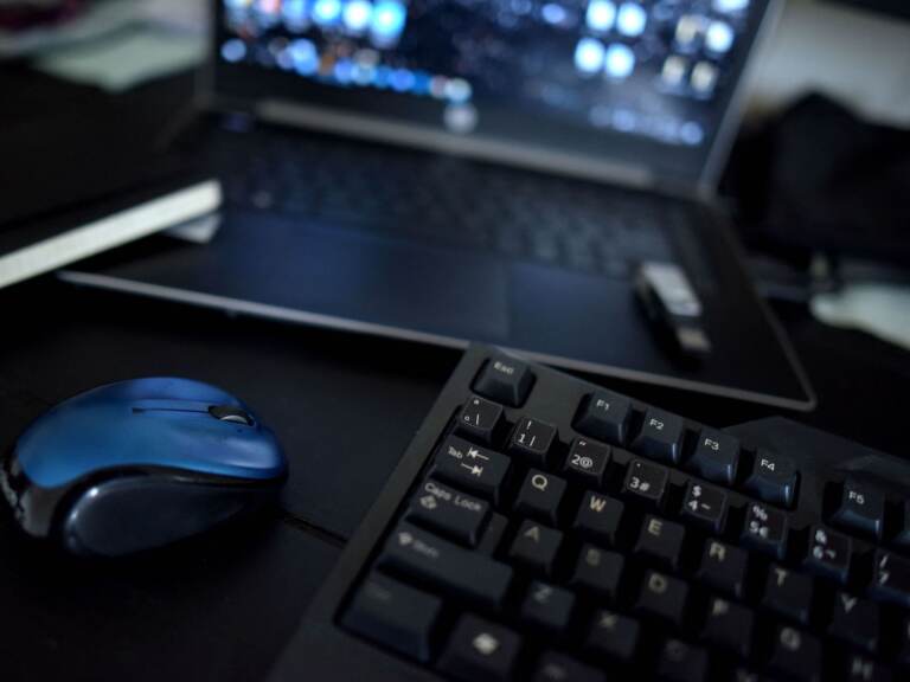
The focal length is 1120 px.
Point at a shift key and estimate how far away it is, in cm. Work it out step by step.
Pixel: (446, 566)
Edges: (385, 542), (507, 590)
Span in pixels = √((507 − 385)² + (590 − 542)²) = 131 px
Actual span ≈ 3.7 cm
Depth = focal length × actual span / span in pixels = 1120 × 3.7 / 131 = 31.6 cm
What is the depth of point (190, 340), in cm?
42.2
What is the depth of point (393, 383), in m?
0.42
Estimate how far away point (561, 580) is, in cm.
32.2
